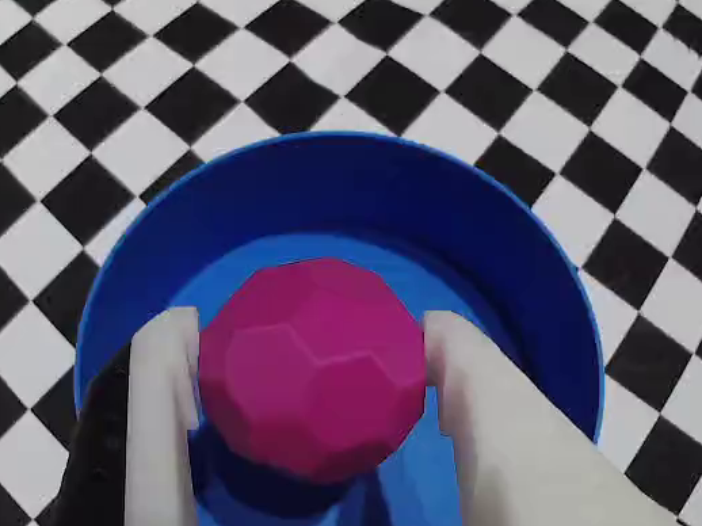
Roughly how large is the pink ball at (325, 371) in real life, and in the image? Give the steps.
Physical size ~ 3.6 cm
Endpoints: (199, 371), (424, 371)
Apparent size = 424 - 199 = 225 px
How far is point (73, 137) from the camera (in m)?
0.195
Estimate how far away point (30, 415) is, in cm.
15.7
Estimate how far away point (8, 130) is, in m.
0.195
